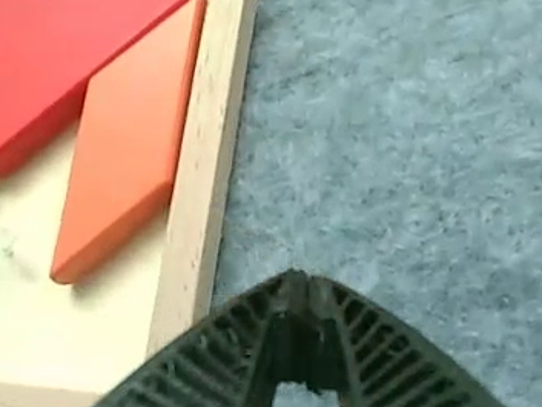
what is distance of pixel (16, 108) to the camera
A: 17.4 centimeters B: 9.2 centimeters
A
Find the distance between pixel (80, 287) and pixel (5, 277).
2.0 centimeters.
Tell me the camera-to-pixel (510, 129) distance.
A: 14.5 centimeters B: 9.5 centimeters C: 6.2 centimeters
A
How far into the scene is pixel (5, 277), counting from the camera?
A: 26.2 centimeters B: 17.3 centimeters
B
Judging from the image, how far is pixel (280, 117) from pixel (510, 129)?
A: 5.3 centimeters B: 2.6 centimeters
A
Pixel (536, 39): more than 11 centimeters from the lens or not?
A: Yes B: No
A
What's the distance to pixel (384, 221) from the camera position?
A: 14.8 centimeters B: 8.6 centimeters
A
